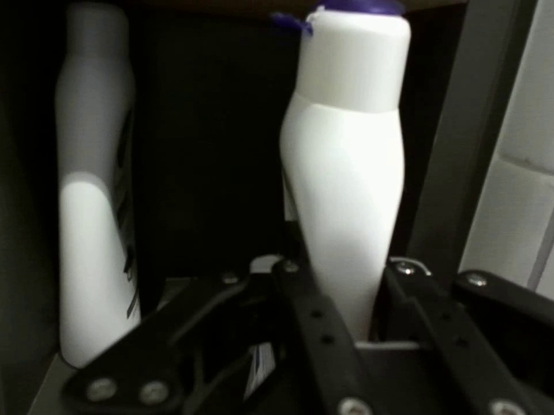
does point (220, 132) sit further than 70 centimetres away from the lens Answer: no
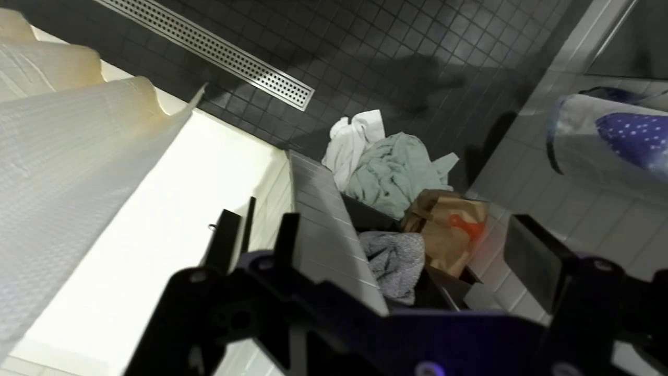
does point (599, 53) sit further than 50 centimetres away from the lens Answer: yes
